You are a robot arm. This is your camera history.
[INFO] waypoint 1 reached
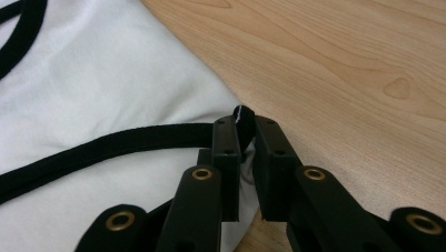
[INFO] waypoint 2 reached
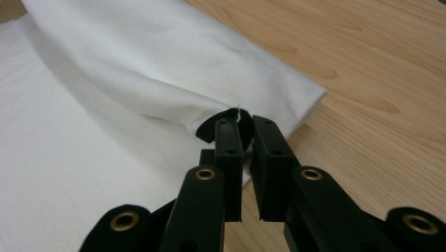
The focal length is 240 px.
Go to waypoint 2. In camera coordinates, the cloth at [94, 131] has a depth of 19cm.
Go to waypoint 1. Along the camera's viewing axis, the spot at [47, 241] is 10cm out.
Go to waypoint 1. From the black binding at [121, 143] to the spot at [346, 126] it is 10cm.
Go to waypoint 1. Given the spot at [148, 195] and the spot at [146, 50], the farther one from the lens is the spot at [146, 50].
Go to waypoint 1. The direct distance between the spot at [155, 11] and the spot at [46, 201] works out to 12cm.
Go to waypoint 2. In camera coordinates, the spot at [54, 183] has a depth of 17cm.
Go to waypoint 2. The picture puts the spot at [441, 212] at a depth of 14cm.
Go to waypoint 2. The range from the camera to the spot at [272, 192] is 8cm.
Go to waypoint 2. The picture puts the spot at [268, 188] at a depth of 8cm.
